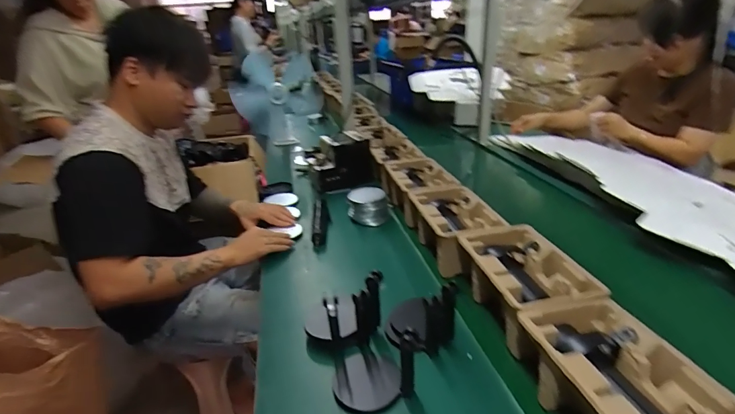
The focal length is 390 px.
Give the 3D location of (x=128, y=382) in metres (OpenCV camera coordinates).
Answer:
(-0.696, 0.510, 1.142)

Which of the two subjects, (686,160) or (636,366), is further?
(686,160)

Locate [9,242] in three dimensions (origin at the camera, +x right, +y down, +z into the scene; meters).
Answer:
(-1.698, 0.170, 1.858)

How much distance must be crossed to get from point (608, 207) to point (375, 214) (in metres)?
0.586

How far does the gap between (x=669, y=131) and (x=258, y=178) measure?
1.381 meters

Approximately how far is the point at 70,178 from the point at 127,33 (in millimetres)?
357

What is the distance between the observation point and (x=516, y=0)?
93.04 inches

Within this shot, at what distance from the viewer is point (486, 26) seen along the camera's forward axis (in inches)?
55.32

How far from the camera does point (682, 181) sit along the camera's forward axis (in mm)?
989

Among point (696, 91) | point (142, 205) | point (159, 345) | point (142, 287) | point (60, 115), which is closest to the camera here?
point (142, 287)

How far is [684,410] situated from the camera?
1.346 ft

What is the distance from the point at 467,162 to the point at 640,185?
2.859 ft

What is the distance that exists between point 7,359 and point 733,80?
6.782 feet

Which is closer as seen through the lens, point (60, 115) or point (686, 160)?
point (686, 160)

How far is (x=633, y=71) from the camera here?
137.3cm

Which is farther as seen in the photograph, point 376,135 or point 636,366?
point 376,135

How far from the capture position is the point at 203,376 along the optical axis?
1.049 metres

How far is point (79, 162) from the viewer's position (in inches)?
30.53

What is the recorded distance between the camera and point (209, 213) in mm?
1098

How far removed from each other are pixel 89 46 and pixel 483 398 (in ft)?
5.320

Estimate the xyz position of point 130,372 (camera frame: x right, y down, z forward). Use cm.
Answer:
(-68.4, 47.8, 113.2)

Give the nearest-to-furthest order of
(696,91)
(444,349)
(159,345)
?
(444,349)
(159,345)
(696,91)

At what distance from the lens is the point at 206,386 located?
106.8 cm
